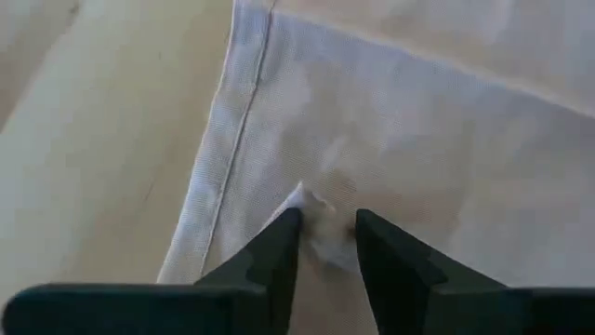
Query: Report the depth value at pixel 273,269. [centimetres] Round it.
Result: 6 cm
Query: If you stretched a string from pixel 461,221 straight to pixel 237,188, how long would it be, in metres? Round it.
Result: 0.09 m
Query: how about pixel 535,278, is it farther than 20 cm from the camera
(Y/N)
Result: N
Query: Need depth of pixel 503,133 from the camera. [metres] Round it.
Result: 0.12 m
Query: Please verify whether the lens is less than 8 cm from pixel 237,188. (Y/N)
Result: N
